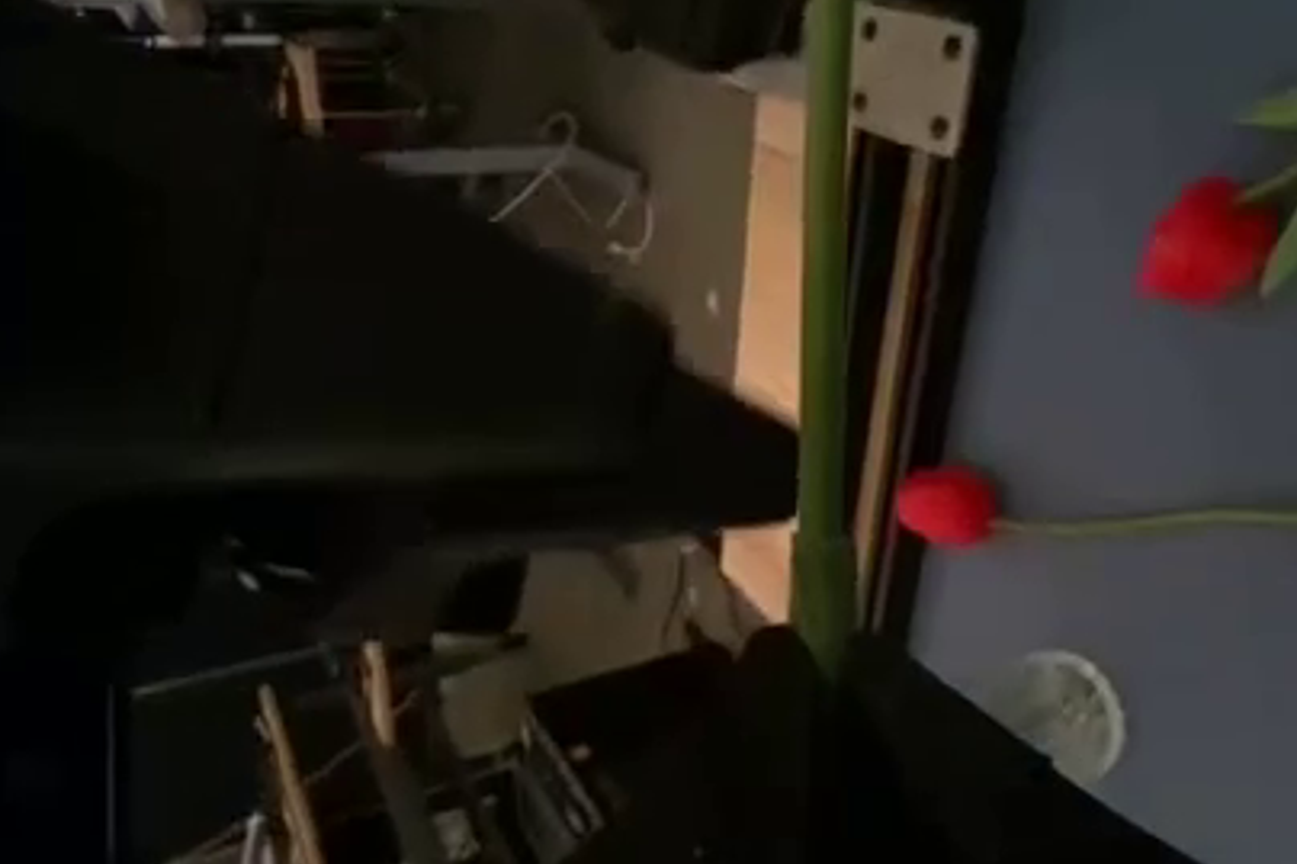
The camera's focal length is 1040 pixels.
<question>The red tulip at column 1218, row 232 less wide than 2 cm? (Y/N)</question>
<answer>N</answer>
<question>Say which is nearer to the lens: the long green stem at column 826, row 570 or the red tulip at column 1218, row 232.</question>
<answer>The long green stem</answer>
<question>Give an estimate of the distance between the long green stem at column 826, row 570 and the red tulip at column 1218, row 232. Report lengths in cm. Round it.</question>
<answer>Around 27 cm</answer>
